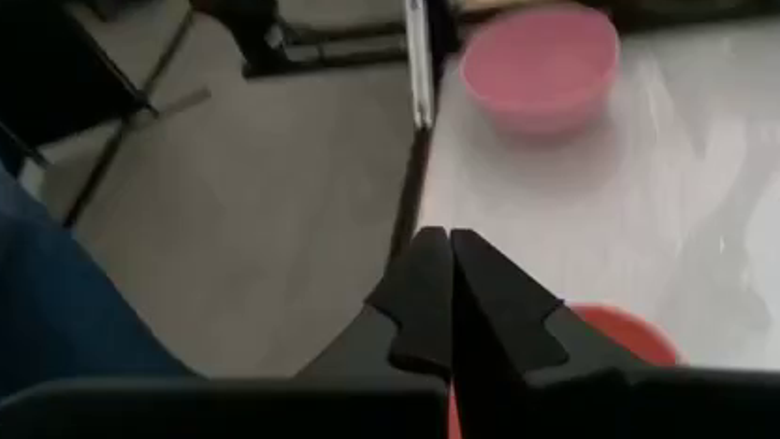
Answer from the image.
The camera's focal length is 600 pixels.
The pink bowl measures 14.4 cm across.
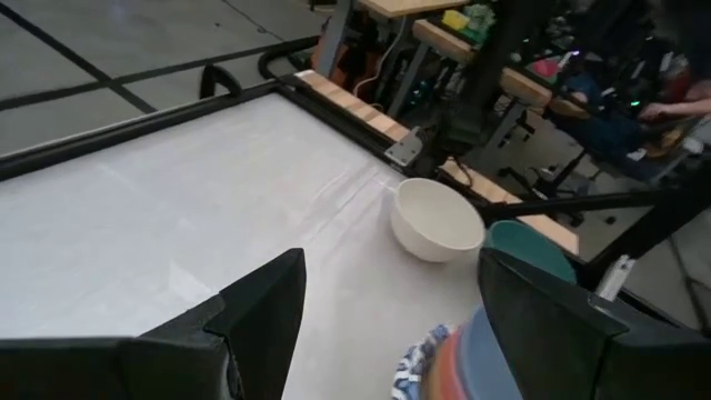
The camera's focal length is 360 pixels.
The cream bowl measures 15.2 cm across.
